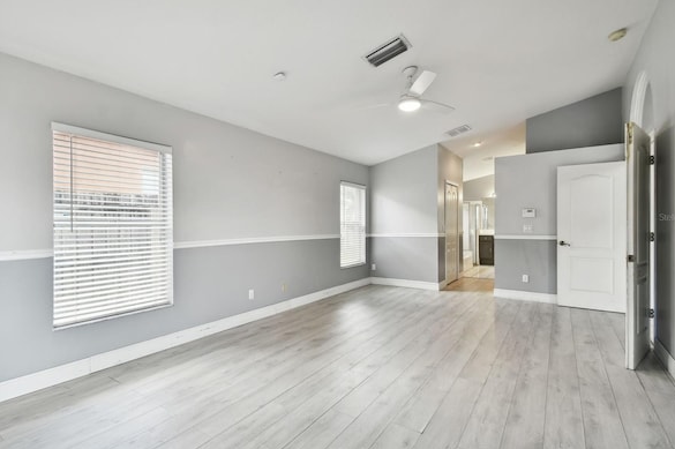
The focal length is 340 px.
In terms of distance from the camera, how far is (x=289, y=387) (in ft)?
8.63

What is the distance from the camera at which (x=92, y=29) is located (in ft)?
7.38

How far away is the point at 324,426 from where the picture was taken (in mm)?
2122

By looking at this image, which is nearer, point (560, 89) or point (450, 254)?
point (560, 89)

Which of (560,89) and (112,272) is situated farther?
(560,89)

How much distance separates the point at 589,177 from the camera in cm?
500

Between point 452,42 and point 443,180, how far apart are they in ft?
12.5

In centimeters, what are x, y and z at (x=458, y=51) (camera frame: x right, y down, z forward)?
(121, -173, 334)

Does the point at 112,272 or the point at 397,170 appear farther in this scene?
the point at 397,170

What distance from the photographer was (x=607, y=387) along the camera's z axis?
266 cm

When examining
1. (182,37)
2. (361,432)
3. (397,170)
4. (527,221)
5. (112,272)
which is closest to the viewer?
(361,432)

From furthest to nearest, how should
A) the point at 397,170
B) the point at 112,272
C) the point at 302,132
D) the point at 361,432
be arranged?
the point at 397,170
the point at 302,132
the point at 112,272
the point at 361,432

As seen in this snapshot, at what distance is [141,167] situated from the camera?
3.23 meters

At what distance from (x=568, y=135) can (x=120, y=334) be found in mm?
6997

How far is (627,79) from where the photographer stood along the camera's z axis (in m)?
4.94

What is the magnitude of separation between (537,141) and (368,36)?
4579mm

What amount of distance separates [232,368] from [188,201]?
179cm

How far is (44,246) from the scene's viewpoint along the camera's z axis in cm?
259

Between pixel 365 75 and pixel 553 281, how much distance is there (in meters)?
4.50

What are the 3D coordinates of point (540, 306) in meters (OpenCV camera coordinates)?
(3.11, 1.25, 5.25)

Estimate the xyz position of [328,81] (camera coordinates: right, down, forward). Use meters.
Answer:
(-0.10, -1.48, 3.44)

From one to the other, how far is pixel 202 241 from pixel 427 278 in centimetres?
432

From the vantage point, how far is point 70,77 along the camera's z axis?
108 inches
